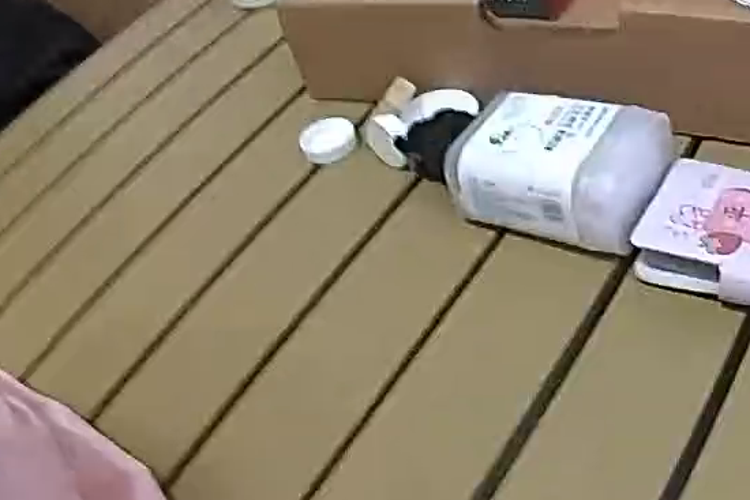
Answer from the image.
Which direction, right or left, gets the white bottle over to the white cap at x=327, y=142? left
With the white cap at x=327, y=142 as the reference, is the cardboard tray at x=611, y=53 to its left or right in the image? right
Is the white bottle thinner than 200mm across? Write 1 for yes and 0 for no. 1
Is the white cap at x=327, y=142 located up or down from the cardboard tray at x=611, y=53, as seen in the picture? down
